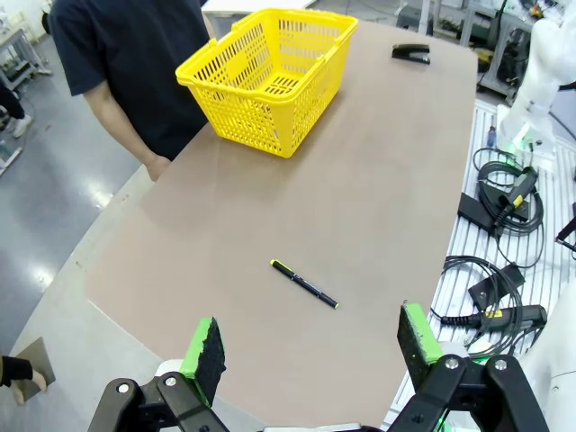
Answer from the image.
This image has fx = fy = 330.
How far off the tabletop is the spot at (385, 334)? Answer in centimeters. ~0.0 cm
